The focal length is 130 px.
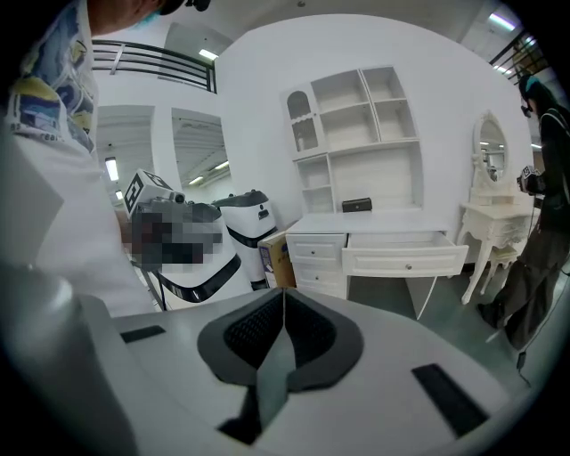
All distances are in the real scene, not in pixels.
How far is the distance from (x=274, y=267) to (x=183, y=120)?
7.698ft

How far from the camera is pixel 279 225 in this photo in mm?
1682

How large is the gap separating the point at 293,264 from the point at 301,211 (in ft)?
2.228

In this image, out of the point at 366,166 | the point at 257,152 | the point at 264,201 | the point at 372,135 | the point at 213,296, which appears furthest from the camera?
the point at 257,152

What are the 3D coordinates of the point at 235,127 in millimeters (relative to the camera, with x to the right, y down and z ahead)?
(-696, -1335, 1532)

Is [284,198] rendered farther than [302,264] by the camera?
Yes

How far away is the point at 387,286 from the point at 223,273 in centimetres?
143.9

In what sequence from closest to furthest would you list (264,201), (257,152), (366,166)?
(366,166), (264,201), (257,152)

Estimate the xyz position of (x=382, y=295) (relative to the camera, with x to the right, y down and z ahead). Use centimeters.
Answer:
(87.2, 63.4, 99.6)

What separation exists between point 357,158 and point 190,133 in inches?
111.87

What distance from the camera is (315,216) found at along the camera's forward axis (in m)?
1.131

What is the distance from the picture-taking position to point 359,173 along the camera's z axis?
3.500ft

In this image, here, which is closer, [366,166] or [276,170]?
[366,166]

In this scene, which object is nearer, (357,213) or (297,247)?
(297,247)

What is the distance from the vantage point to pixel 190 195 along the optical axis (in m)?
5.481

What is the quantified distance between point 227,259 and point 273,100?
1667 millimetres

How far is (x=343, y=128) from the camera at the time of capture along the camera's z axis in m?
0.986

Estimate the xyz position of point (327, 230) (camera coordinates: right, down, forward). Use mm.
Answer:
(244, 27, 792)

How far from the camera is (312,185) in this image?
130.7 cm

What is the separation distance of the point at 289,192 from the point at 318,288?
1.009m

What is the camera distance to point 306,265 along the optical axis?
91.5 centimetres

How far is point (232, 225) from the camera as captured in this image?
3.760 ft

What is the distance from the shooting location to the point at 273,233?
3.684 feet
